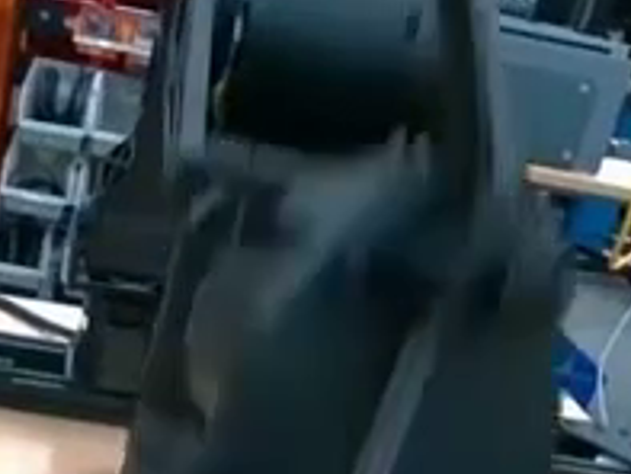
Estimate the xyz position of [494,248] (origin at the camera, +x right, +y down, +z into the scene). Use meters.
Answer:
(0.028, 0.002, 0.178)

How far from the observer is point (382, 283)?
6.89 inches

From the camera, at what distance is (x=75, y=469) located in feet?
1.876

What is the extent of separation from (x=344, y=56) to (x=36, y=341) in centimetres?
48.8

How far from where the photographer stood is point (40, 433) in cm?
59.6

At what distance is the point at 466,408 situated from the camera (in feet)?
0.588

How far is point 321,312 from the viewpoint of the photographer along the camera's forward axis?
0.565 feet

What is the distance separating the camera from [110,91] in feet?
7.580

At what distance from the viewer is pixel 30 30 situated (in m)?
2.276

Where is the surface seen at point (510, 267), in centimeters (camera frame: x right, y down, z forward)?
(3.1, 0.6, 17.9)

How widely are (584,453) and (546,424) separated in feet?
1.936

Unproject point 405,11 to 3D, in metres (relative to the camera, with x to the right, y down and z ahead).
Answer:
(0.018, -0.048, 0.240)

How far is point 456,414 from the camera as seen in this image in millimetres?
179

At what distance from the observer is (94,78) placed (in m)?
2.297
